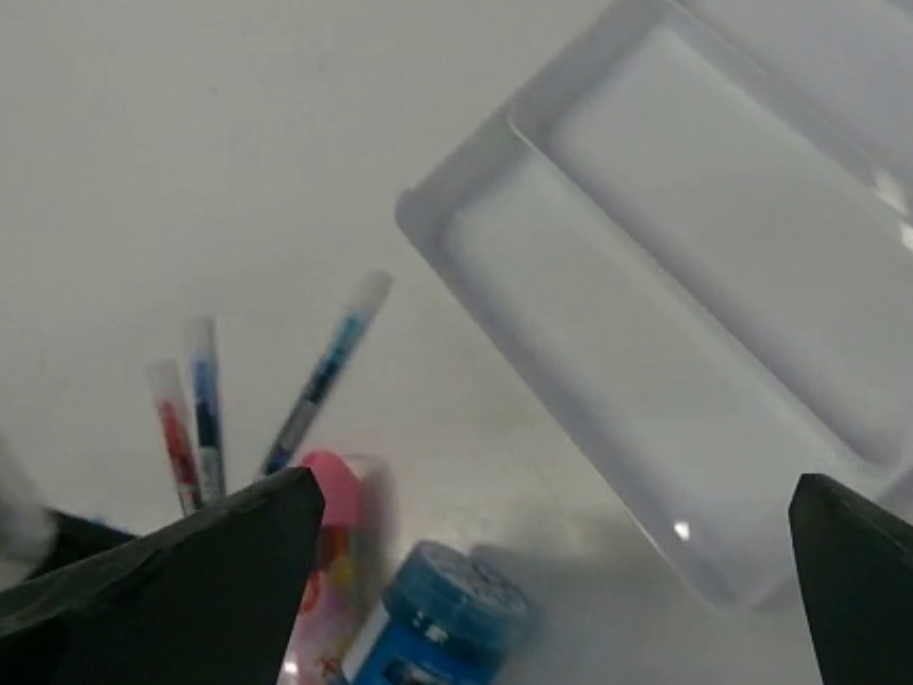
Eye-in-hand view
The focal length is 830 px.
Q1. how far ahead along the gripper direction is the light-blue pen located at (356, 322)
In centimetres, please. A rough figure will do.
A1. 25 cm.

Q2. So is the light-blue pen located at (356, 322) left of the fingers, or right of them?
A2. Left.

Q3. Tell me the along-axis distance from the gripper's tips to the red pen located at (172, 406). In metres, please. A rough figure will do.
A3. 0.23 m.

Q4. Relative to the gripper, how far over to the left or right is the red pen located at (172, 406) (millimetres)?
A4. 243 mm left.

